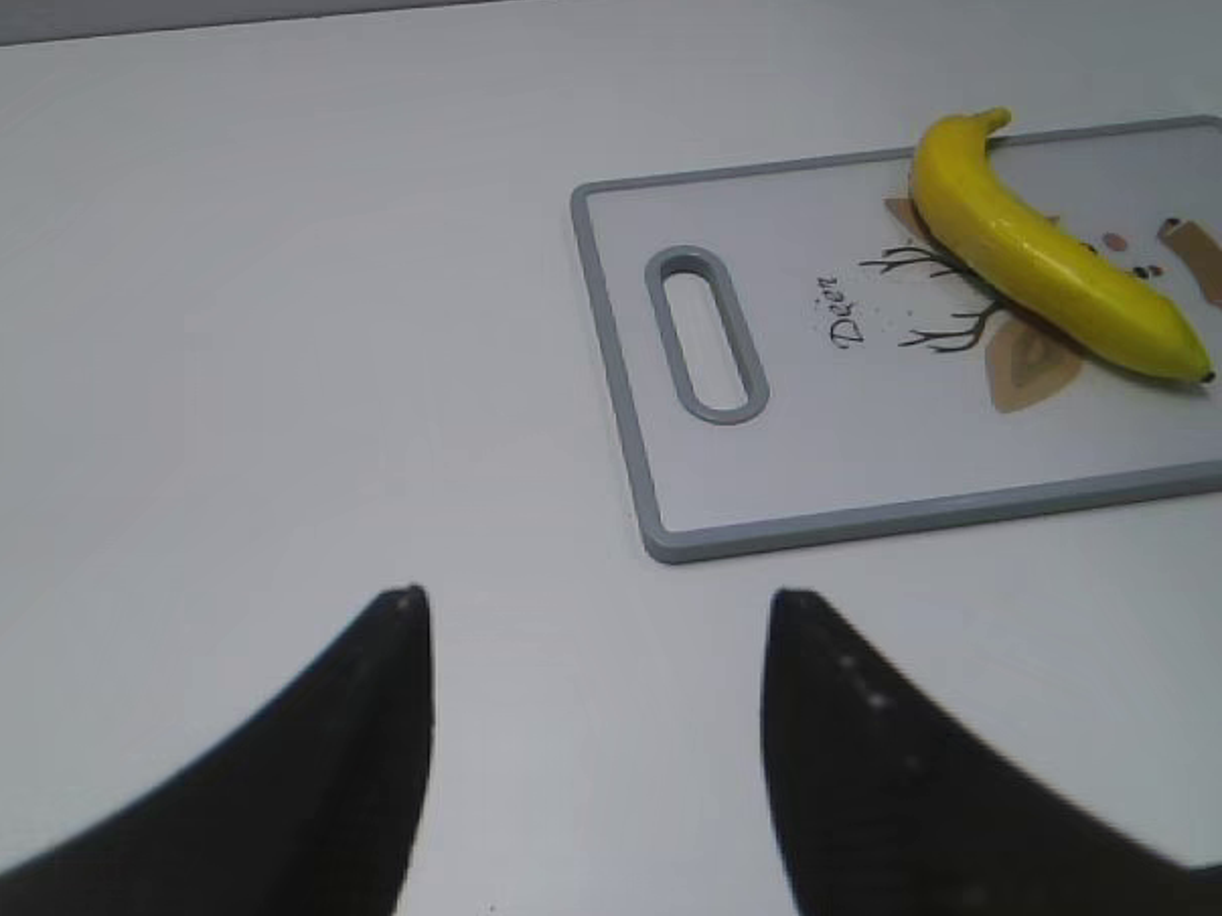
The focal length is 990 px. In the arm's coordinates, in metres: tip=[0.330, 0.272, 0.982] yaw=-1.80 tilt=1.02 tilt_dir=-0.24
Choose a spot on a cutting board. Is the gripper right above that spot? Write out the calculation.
Cutting board: at (904, 404)
Going straight down, the gripper lands: below the image
Error right in the image ≈ 0.140 m
Error up in the image ≈ 0.212 m
Image right, in the arm's axes = (cos(yaw), sin(yaw)) = (cos(-1.80), sin(-1.80)) = (-0.227, -0.974)
Image up, in the arm's axes = (-sin(yaw), cos(yaw)) = (0.974, -0.227)
Move = error right · image right + error up · image up = 0.140 · (-0.227, -0.974) + 0.212 · (0.974, -0.227) = (0.175, -0.184) m
Target = tip + move = (0.330, 0.272) + (0.175, -0.184) = (0.505, 0.088) m
Distance to move = √(0.175² + (-0.184)²) = 0.254 m
Lined up (within 0.02 m)? 0.254 ≥ 0.02, so no
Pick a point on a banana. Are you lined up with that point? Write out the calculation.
Banana: at (1044, 268)
Going straight down, the gripper lands: below the image
Error right in the image ≈ 0.200 m
Error up in the image ≈ 0.261 m
Image right, in the arm's axes = (cos(yaw), sin(yaw)) = (cos(-1.80), sin(-1.80)) = (-0.227, -0.974)
Image up, in the arm's axes = (-sin(yaw), cos(yaw)) = (0.974, -0.227)
Move = error right · image right + error up · image up = 0.200 · (-0.227, -0.974) + 0.261 · (0.974, -0.227) = (0.209, -0.254) m
Target = tip + move = (0.330, 0.272) + (0.209, -0.254) = (0.539, 0.018) m
Distance to move = √(0.209² + (-0.254)²) = 0.329 m
Lined up (within 0.02 m)? 0.329 ≥ 0.02, so no
